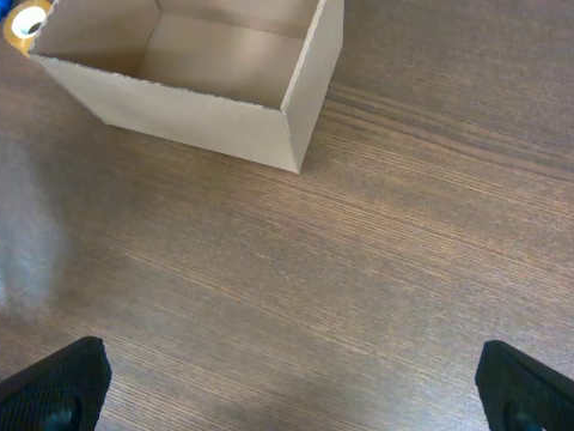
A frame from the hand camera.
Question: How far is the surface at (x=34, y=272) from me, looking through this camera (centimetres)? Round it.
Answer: approx. 34 cm

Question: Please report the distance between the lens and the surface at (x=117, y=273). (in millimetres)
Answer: approx. 332 mm

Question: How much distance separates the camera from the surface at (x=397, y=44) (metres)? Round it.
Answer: approx. 0.35 m

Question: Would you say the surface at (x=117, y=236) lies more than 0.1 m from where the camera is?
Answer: yes

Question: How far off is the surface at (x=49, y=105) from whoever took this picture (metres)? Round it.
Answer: approx. 0.38 m

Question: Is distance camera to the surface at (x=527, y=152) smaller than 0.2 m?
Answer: no

